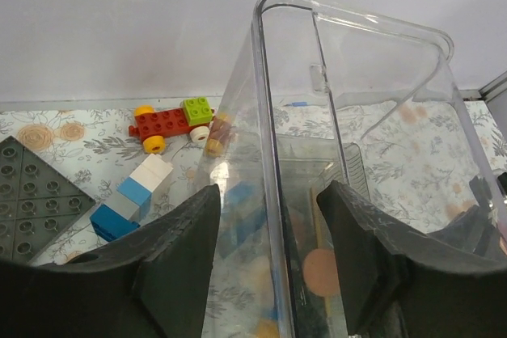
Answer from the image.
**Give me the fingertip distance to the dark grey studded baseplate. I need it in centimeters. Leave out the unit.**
37.4

